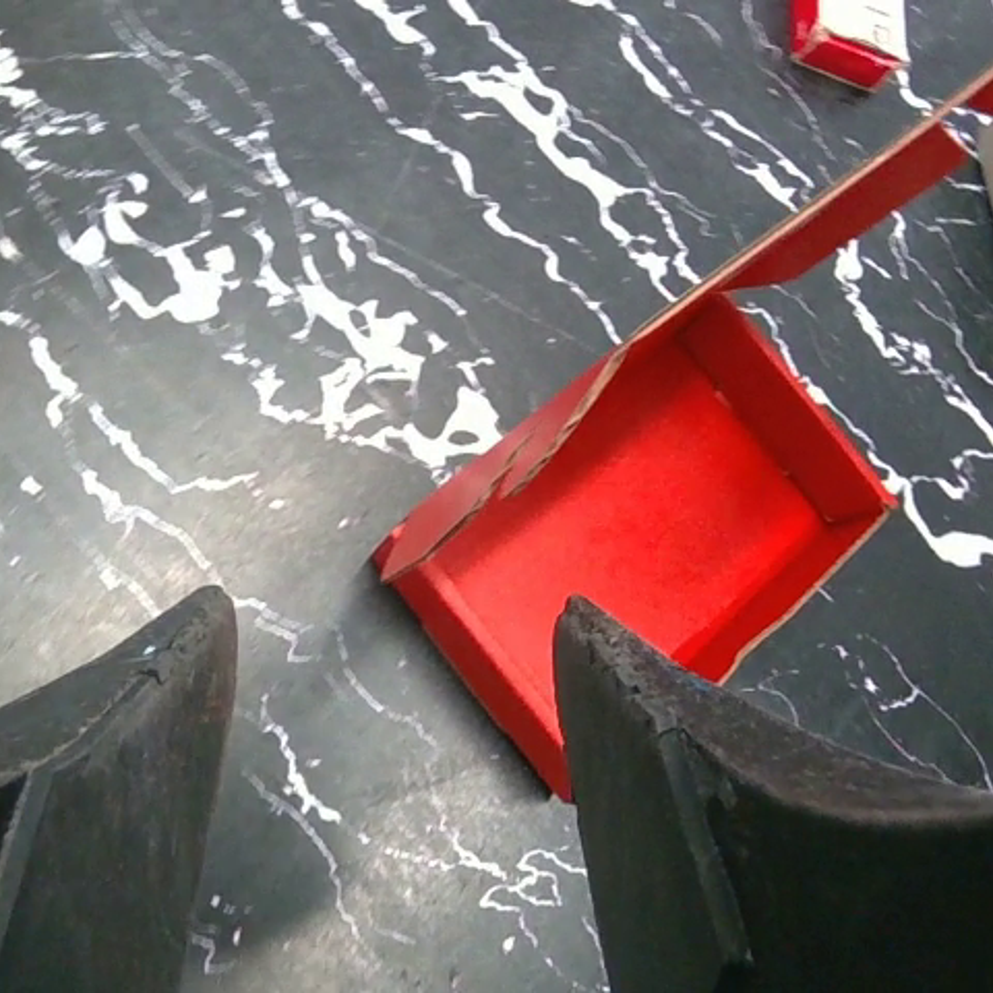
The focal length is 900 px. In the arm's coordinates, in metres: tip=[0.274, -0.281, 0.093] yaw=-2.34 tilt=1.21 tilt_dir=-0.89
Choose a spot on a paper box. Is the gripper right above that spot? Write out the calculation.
Paper box: pixel (675, 497)
Going straight down, the gripper lands at: (301, 670)
Gap right in the image ≈ 0.108 m
Gap up in the image ≈ 0.054 m
Image right, in the arm's axes = (cos(yaw), sin(yaw)) = (cos(-2.34), sin(-2.34)) = (-0.696, -0.718)
Image up, in the arm's axes = (-sin(yaw), cos(yaw)) = (0.718, -0.696)
Move = gap right × image right + gap up × image up = 0.108 × (-0.696, -0.718) + 0.054 × (0.718, -0.696) = (-0.036, -0.115) m
New position = tip + move = (0.274, -0.281) + (-0.036, -0.115) = (0.238, -0.396) m
Distance to move = √((-0.036)² + (-0.115)²) = 0.121 m
Lined up (within 0.02 m)? 0.121 ≥ 0.02, so no
